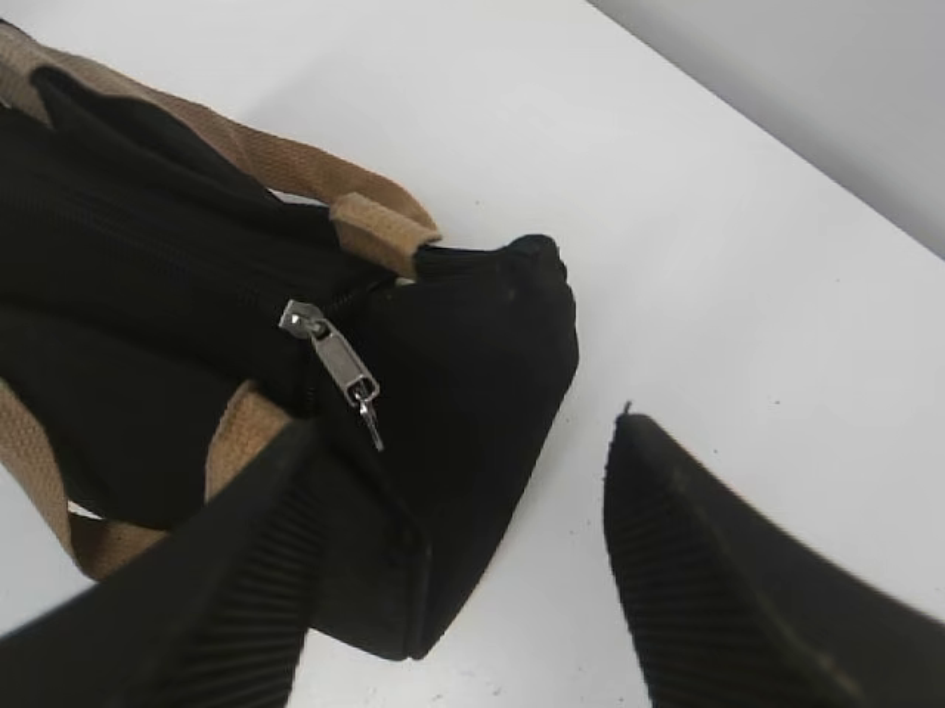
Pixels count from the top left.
What is the depth gap between the gripper fingertips and the bag at (188, 313), along the approach direction only? Tell me briefly. The bag at (188, 313) is 7.2 centimeters ahead.
Estimate how far the bag at (188, 313) sits to the left or right of the gripper tips. Tell me briefly. That's 7.0 centimeters to the left.
